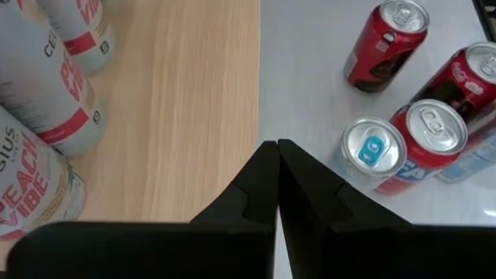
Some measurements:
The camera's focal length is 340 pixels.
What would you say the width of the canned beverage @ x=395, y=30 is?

That'd be about 6.1 centimeters.

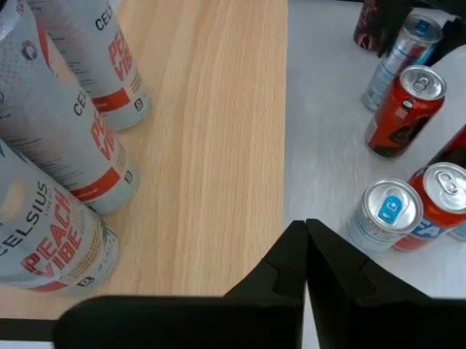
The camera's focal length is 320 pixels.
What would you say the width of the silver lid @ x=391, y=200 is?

That'd be about 5.0 centimeters.

